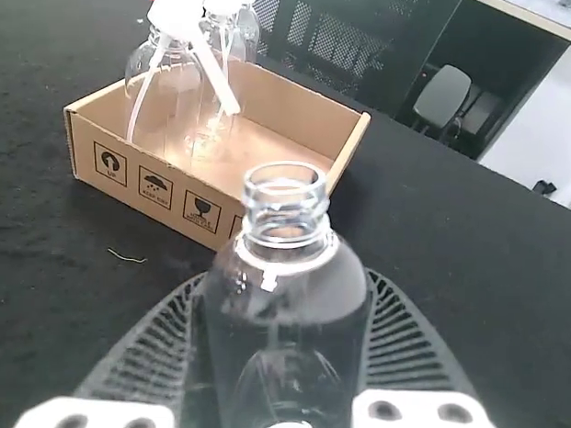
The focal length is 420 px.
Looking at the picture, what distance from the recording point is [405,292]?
263mm

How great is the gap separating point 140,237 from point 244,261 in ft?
0.53

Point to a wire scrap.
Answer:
[126, 259]

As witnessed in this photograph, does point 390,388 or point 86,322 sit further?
point 86,322

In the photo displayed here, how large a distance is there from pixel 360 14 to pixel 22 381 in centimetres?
54.2

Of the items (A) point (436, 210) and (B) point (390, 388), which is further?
(A) point (436, 210)

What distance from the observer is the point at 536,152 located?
124.4 cm

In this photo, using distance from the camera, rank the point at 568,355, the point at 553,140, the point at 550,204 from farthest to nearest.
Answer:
the point at 553,140 > the point at 550,204 > the point at 568,355

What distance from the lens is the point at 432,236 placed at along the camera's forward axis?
0.30 metres

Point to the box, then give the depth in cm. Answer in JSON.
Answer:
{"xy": [211, 191], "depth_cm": 22.6}

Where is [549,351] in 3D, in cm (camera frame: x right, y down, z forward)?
(16.3, 8.5, 26.1)

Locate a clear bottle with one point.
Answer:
(286,270)

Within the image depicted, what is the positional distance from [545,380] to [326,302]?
0.22 m

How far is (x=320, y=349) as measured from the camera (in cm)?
9.8

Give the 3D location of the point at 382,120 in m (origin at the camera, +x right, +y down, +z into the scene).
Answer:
(0.091, -0.088, 0.394)

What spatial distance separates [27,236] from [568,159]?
1.39 meters

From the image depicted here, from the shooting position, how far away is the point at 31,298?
203 millimetres

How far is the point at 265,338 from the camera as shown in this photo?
0.10 meters

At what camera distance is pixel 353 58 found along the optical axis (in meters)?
0.59

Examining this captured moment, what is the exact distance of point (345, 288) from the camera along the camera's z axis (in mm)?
101
